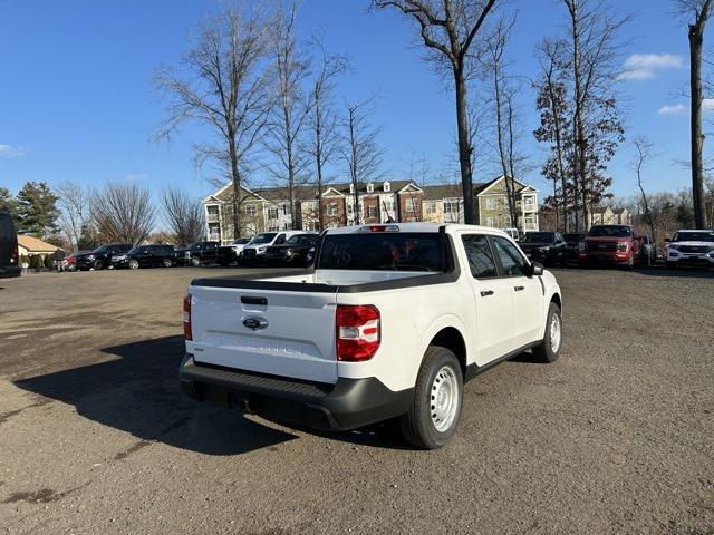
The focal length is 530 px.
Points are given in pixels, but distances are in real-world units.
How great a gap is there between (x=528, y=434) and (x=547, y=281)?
2.77 meters

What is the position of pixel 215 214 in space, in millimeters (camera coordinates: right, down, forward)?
(-21152, -7942, 79875)

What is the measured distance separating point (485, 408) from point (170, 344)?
17.9 feet

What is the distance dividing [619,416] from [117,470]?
4219 millimetres

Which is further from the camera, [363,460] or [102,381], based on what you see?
[102,381]

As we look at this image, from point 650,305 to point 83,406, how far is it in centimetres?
1090

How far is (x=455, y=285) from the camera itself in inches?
178

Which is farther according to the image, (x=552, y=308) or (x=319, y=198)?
(x=319, y=198)

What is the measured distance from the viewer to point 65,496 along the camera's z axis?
3619 mm

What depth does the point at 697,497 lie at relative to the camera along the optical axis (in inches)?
130

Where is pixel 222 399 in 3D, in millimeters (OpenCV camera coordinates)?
(-1029, 1012, 4078)

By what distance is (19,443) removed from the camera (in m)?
4.64

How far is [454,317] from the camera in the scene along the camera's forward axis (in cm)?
437

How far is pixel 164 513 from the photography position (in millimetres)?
3334

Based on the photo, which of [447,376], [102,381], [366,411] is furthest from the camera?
[102,381]

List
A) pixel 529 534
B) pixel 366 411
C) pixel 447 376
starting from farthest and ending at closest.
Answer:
1. pixel 447 376
2. pixel 366 411
3. pixel 529 534

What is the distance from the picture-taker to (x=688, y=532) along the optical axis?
2.94m

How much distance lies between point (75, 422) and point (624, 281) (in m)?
15.9

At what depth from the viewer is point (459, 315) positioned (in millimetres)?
4445

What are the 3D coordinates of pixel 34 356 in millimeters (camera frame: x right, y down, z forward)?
(-4957, 1361, 8180)

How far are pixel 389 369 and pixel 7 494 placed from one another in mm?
2775

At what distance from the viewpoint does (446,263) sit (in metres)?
4.87

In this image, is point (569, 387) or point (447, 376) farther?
point (569, 387)
